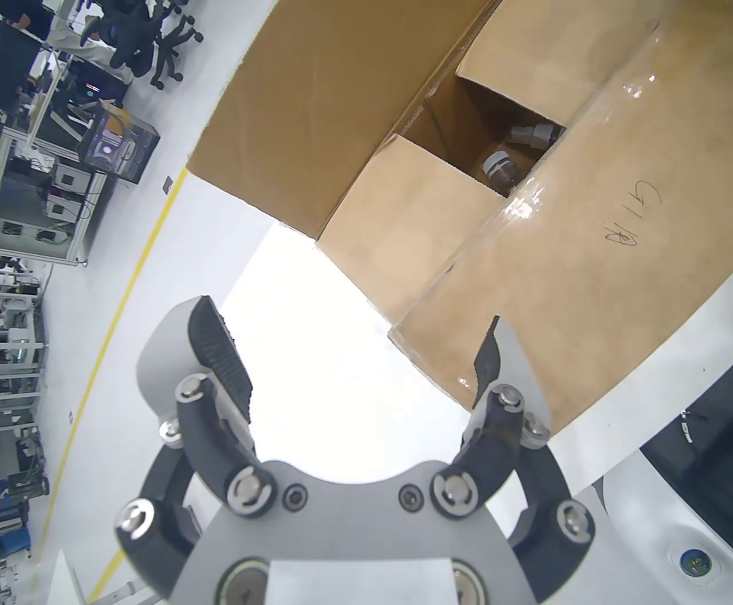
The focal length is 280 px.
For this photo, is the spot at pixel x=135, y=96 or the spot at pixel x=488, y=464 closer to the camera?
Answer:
spot at pixel x=488, y=464
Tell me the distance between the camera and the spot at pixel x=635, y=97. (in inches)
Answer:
5.7
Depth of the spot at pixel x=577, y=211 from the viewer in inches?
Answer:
6.2
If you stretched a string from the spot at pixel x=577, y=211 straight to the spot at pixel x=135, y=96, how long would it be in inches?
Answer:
155.6
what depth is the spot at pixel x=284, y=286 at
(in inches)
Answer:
19.5
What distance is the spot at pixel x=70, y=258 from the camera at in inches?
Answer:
100.7
